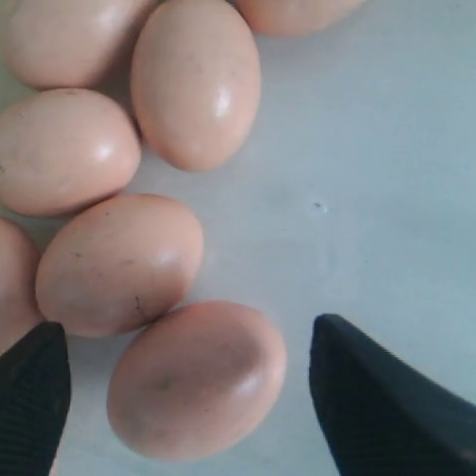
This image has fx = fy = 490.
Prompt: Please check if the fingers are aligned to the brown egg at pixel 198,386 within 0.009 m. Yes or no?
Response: No.

